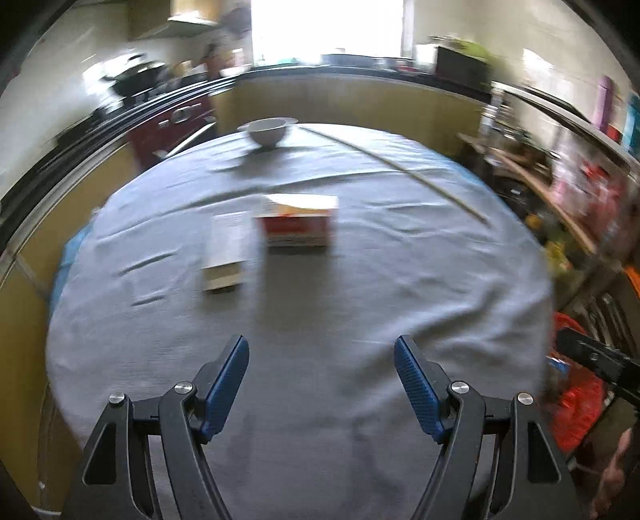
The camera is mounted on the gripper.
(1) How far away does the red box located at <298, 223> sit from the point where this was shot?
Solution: 25.7 centimeters.
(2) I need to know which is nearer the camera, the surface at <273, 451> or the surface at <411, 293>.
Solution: The surface at <273, 451>.
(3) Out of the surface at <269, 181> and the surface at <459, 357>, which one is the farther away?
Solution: The surface at <269, 181>.
